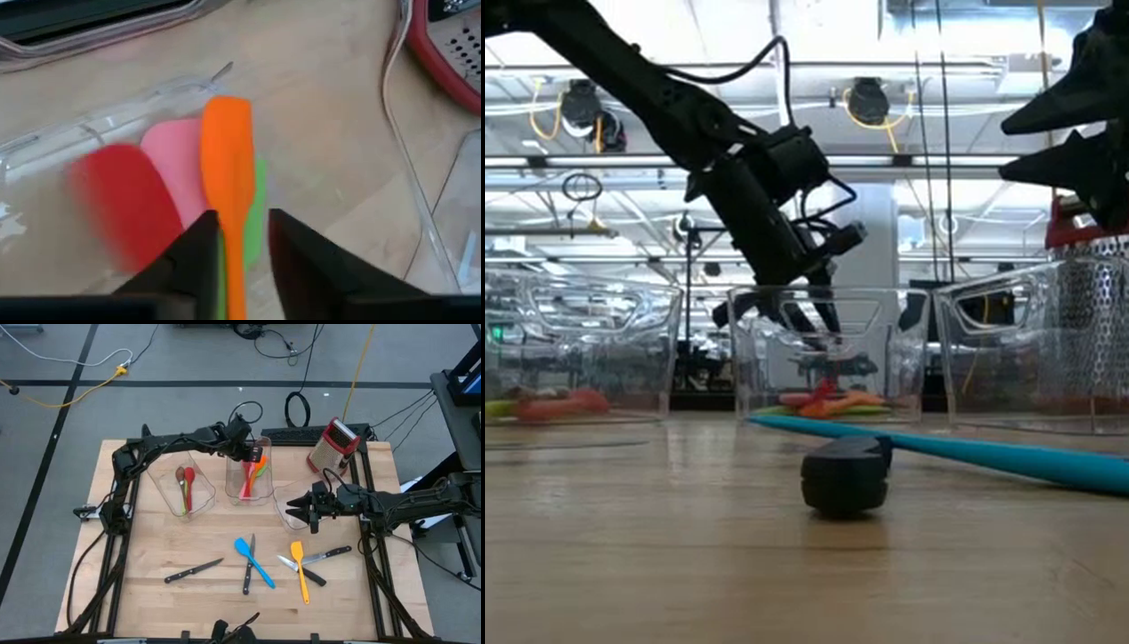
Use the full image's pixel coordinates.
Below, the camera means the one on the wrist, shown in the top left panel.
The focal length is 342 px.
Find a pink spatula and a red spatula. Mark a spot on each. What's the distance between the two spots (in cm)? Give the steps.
Pink spatula: at (176, 169), depth ≈ 16.7 cm
Red spatula: at (122, 196), depth ≈ 16.4 cm
Gap in the image plane ≈ 2.9 cm
Depth gap = 16.7 - 16.4 = 0.3 cm
Total distance = √(gap in the image plane² + depth gap²) = √(2.9² + 0.3²) = 2.9 cm
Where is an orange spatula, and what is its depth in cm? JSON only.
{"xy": [228, 179], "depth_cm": 14.9}
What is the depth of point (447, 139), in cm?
28.2
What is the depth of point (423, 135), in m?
0.27
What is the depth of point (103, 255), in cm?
15.8
